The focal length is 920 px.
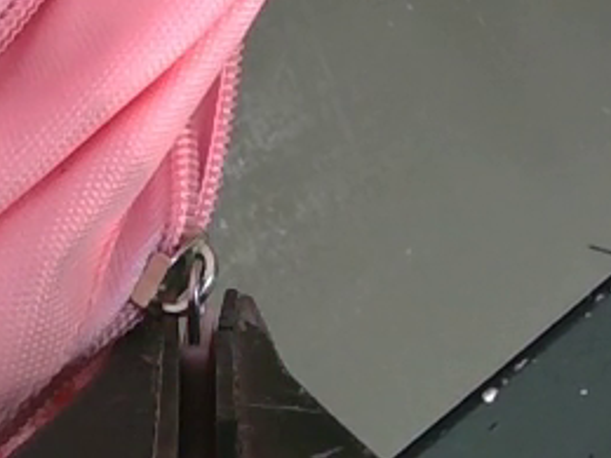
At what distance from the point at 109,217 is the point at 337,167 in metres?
0.121

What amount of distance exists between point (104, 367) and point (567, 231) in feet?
0.632

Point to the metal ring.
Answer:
(191, 283)

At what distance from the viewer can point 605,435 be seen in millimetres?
281

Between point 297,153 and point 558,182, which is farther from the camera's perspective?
point 558,182

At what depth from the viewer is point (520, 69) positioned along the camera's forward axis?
25.9cm

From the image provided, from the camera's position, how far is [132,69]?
4.60 inches

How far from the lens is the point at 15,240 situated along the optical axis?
0.117m

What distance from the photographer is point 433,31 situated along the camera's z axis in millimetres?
244

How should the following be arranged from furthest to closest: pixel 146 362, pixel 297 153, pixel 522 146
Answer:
pixel 522 146 > pixel 297 153 > pixel 146 362

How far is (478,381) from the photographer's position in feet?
0.855

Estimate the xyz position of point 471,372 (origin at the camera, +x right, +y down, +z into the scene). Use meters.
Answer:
(0.045, 0.039, 0.259)

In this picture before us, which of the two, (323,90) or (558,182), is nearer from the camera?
(323,90)

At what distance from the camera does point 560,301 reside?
273 mm

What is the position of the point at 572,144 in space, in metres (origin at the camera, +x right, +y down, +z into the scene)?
(0.075, -0.024, 0.270)

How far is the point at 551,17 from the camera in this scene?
26.3 centimetres

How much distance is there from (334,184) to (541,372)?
86 millimetres
